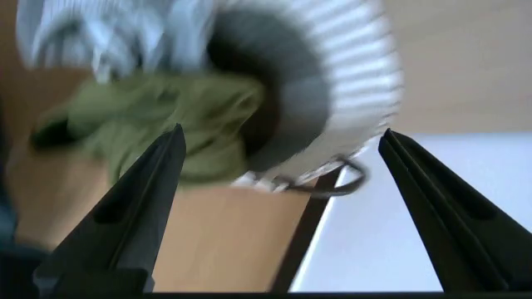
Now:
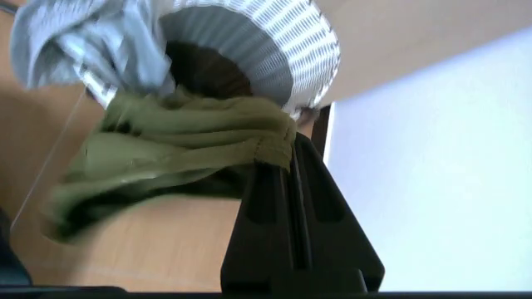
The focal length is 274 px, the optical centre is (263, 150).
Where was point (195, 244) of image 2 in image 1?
[180, 256]
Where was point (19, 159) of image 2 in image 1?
[16, 129]
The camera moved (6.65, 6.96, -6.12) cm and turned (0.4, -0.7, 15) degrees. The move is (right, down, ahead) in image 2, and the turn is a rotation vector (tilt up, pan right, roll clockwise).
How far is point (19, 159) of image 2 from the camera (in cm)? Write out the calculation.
Same point in image 1: (16, 129)
Lens distortion: small
Corrected for the turn = (16, 129) rotated by (-0.4, 0.7, -15) degrees = (25, 195)
Shift in y = 195 - 159 = 36 px
Pixels from centre = 195 - 150 = 45 px
Depth = (focal length × move down - pixels from centre × move ahead) / shift = (274 × 6.96 - 45 × (-6.12)) / 36 = (1907.04 - (-275.4)) / 36 = 2182.44 / 36 = 60.6 cm
